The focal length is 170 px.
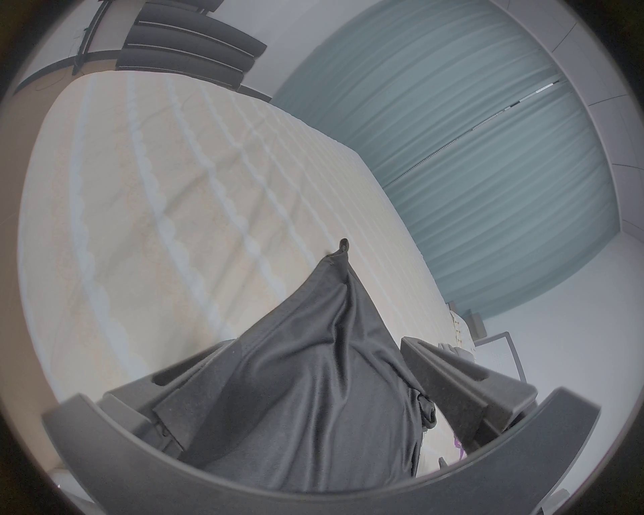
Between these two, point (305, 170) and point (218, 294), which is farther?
point (305, 170)

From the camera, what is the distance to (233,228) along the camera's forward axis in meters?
0.176

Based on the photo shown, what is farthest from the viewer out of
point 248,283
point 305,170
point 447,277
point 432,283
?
point 447,277

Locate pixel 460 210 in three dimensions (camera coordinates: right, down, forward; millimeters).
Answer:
(1150, -385, 1172)

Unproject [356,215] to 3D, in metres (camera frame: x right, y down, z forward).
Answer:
(0.097, -0.114, 0.464)

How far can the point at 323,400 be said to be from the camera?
0.151 metres

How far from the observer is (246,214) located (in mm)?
197

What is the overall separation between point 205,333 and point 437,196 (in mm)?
1633

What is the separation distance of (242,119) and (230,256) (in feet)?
1.044

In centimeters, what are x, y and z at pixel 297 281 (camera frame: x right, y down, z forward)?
(-3.0, 2.9, 21.1)

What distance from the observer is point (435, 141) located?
1069 mm

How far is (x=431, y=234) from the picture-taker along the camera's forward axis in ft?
4.461

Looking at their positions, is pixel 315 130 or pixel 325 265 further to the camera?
pixel 315 130

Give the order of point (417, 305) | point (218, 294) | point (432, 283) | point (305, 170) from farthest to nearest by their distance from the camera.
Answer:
point (432, 283), point (417, 305), point (305, 170), point (218, 294)

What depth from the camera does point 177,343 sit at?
0.097 metres

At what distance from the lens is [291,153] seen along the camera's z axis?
1.179 ft

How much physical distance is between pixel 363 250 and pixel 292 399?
329 mm

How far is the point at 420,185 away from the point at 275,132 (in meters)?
1.341

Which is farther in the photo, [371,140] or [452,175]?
[371,140]

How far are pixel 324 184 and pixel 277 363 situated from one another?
0.385 m

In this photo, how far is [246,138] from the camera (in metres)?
0.263

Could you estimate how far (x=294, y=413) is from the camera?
125mm

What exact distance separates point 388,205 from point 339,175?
58.4cm
